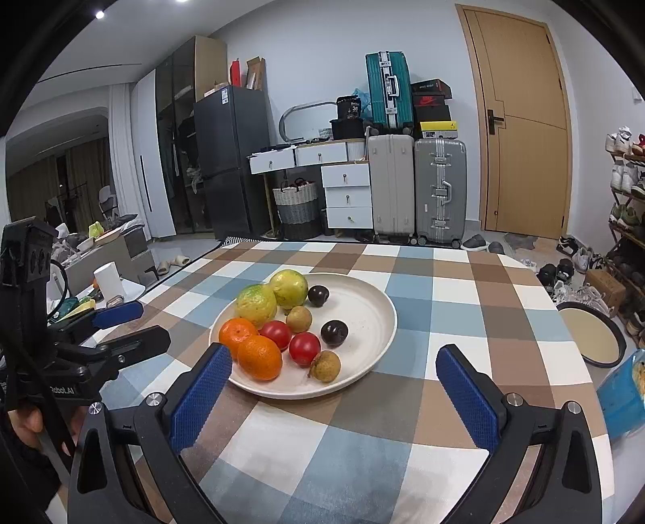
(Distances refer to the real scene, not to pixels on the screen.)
range pixel (334, 174) to pixel (193, 417): 6.2 ft
camera depth of pixel (140, 212): 8.5 ft
pixel (305, 167) or pixel (193, 417) in front: pixel (193, 417)
pixel (525, 225) depth: 6.2 ft
estimated depth of pixel (310, 179): 6.9 ft
point-to-point distance pixel (525, 225)–pixel (310, 179): 7.1 ft
distance from pixel (140, 212) to pixel (505, 380): 12.8 ft
farther target (pixel (505, 380), pixel (334, 174)): pixel (334, 174)
